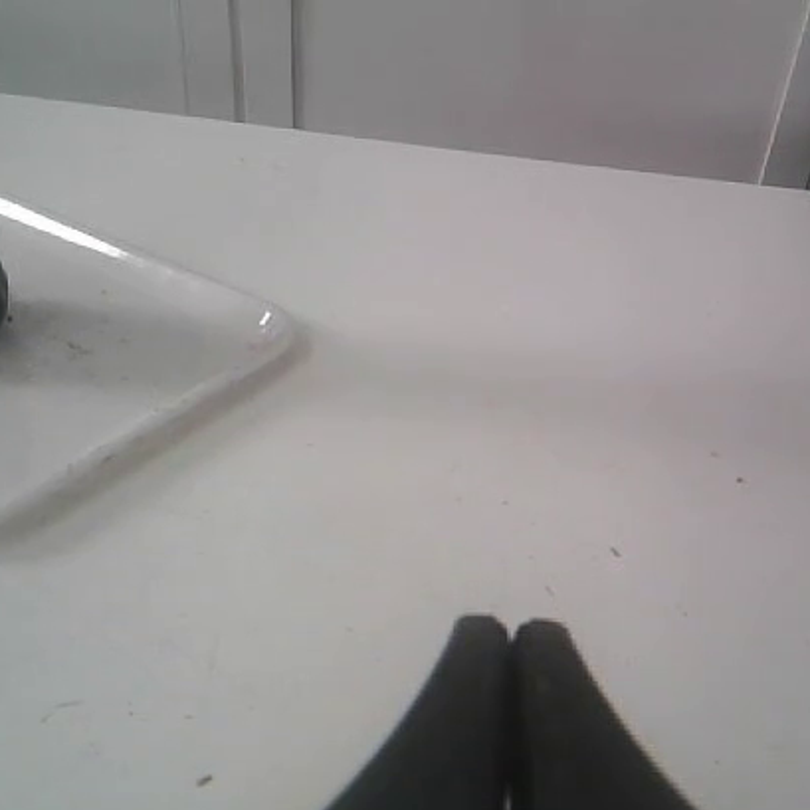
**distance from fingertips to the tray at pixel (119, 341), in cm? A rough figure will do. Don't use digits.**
Thirty-eight centimetres.

